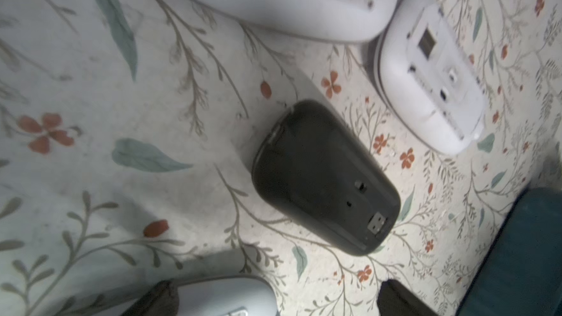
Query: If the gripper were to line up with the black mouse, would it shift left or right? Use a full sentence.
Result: In the photo, the black mouse is found to the right of the gripper.
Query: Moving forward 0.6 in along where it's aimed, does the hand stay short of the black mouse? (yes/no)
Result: yes
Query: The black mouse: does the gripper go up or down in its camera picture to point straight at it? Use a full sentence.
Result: In my own camera frame, to point at the black mouse I have to go up.
